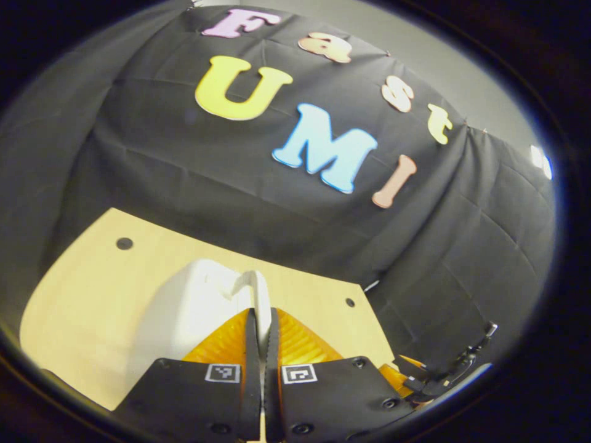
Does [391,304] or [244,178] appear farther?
[391,304]

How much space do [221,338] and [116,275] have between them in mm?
520

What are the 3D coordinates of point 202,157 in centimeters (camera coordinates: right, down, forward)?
(-37.6, -30.6, 71.0)

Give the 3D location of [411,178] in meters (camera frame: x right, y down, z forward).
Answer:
(0.629, -0.255, 0.900)

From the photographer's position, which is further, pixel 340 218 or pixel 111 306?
pixel 340 218

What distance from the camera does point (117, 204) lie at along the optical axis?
69.5 cm

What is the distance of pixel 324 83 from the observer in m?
0.660

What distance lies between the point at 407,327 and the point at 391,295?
0.334 metres

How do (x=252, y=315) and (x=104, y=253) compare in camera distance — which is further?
(x=104, y=253)

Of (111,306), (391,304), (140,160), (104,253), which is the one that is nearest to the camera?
(111,306)

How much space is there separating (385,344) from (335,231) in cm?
68.0

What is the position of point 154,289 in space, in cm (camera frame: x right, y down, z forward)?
(-37.1, 21.2, 40.1)

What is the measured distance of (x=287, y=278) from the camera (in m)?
0.773

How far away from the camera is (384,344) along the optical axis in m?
0.659

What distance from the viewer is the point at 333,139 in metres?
0.767

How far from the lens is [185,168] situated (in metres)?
0.712

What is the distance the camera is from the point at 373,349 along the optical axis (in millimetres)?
606

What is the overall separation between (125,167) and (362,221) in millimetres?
1210

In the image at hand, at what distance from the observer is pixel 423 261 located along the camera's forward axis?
99.5 centimetres

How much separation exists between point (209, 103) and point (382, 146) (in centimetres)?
79.5

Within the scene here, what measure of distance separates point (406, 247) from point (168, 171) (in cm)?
134.2

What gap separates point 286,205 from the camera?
85.0 cm

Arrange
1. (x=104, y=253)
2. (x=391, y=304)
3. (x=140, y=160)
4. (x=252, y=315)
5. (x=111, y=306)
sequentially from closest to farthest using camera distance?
(x=252, y=315) → (x=111, y=306) → (x=104, y=253) → (x=140, y=160) → (x=391, y=304)
